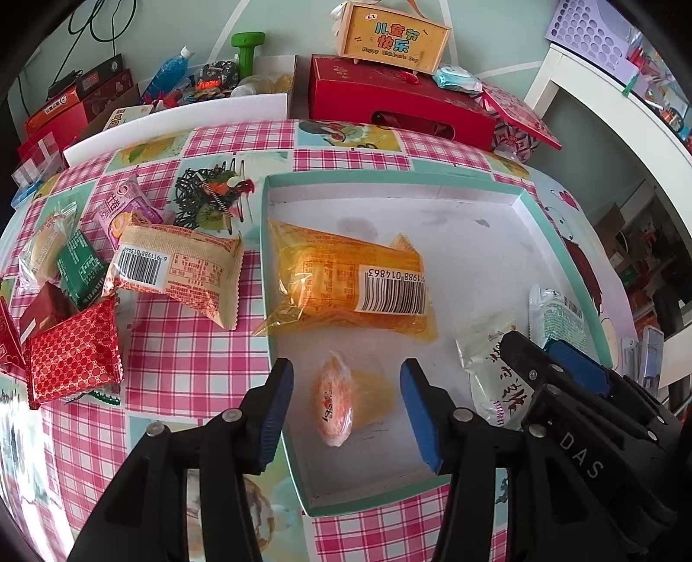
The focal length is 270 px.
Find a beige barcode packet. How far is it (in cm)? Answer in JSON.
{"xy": [195, 268], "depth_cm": 14.1}
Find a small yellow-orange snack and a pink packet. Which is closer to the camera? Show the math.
Small yellow-orange snack: at (335, 279), depth ≈ 12.4 cm
Pink packet: at (126, 205), depth ≈ 15.4 cm
Depths: 12.4 < 15.4
Closer to the camera: small yellow-orange snack
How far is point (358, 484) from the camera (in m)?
0.13
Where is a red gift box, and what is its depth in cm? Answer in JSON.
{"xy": [363, 92], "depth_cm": 31.3}
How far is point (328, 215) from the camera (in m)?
0.22
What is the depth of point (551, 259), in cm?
23.2
